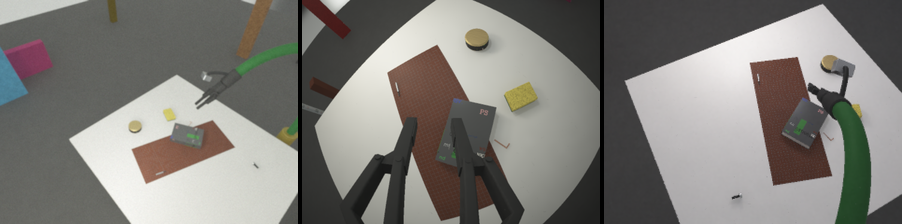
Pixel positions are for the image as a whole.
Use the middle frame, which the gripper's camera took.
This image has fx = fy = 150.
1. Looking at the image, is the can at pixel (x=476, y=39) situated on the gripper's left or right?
Right!
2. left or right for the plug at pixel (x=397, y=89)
Left, as far as I can tell.
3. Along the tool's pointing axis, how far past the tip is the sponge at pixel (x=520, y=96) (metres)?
Close to 0.217 metres.
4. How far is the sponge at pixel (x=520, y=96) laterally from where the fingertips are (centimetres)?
Approximately 24.7 centimetres right.
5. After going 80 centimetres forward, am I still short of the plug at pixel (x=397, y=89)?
no
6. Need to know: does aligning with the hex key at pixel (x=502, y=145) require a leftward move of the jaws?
no
